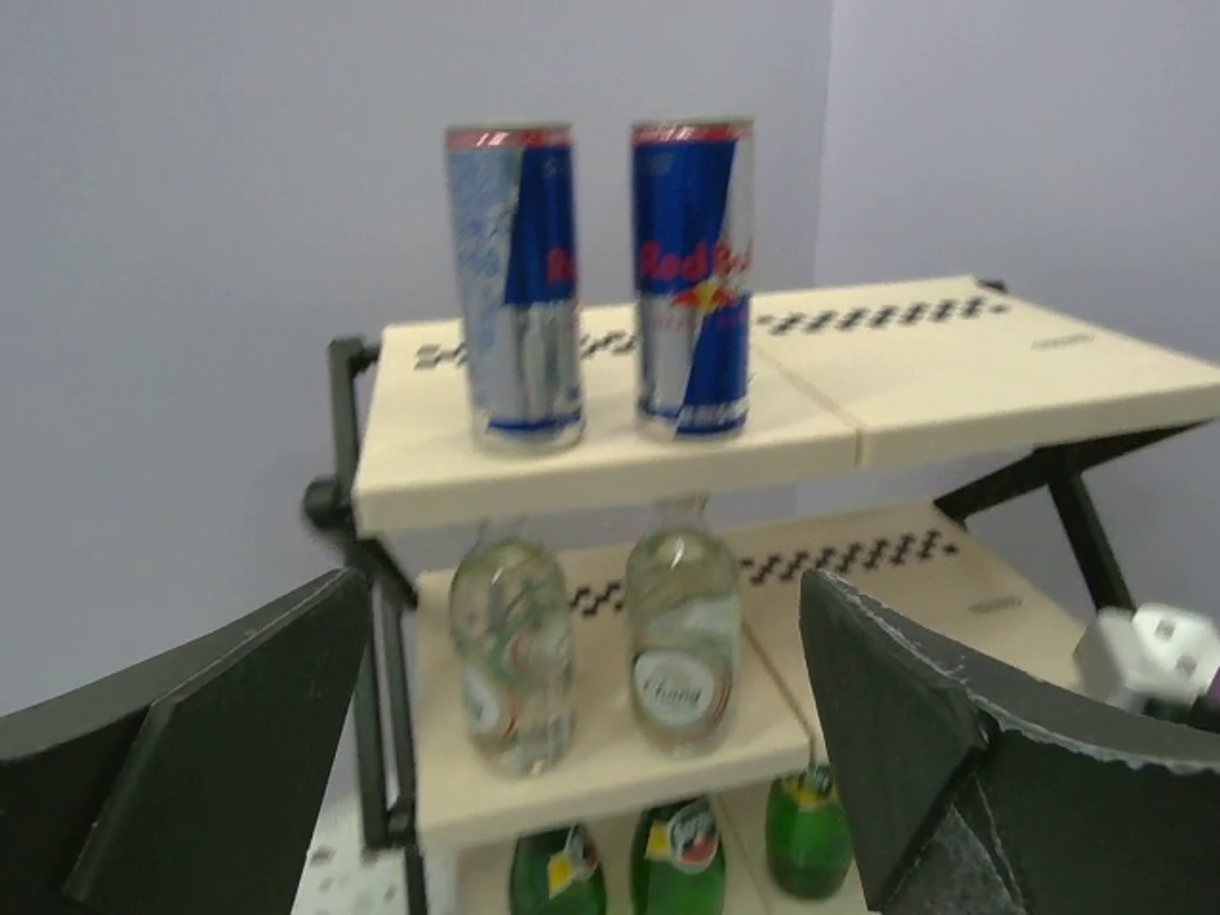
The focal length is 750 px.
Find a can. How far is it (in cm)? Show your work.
Pixel: (515, 286)
Edge pixels: (508, 129), (522, 448)
Span in the image = √((522 − 508)² + (448 − 129)²) = 319 px
Real span ≈ 12.8 cm
Depth = focal length × real span ÷ span in the image = 750 × 12.8 ÷ 319 = 30.1 cm
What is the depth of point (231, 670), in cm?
9.6
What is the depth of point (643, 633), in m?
0.40
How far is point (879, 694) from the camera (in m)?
0.10
